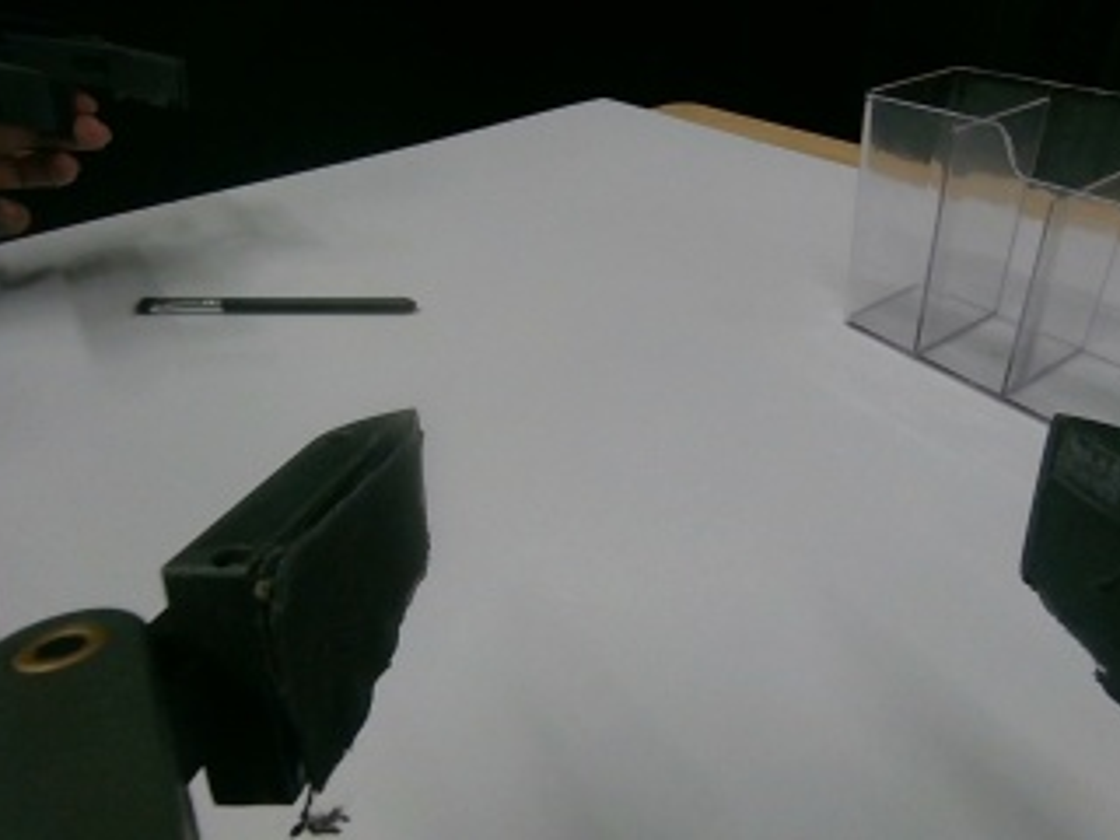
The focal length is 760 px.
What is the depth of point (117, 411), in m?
0.323
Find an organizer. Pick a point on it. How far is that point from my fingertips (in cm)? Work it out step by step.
Where the fingertips would meet: at (709, 463), depth ≈ 11.2 cm
Organizer: at (1065, 201), depth ≈ 24.4 cm
Ahead = object depth - fingertip depth = 24.4 - 11.2 = 13.2 cm
Right of the fingertips ≈ 12.5 cm
Down from the fingertips ≈ -7.7 cm
Total distance = √(ahead² + right² + down²) = √(13.2² + 12.5² + (-7.7)²) = 19.7 cm
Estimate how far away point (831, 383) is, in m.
0.312
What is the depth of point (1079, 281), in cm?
25.2
